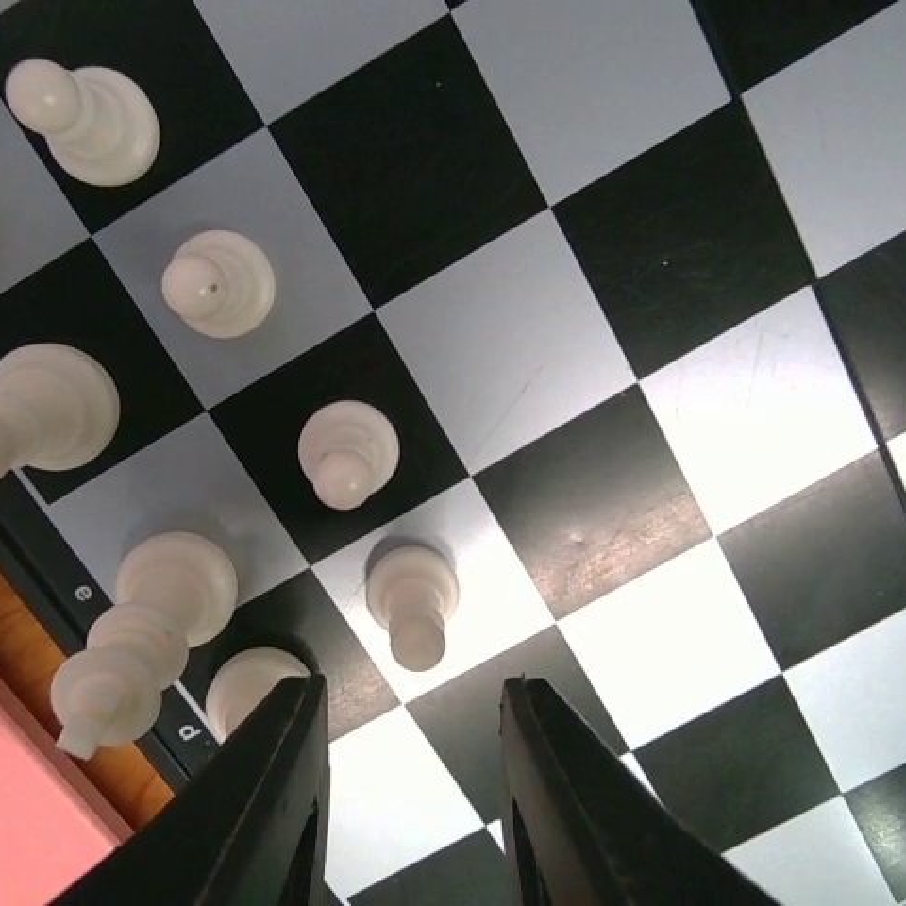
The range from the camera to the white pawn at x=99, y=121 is 10 centimeters.
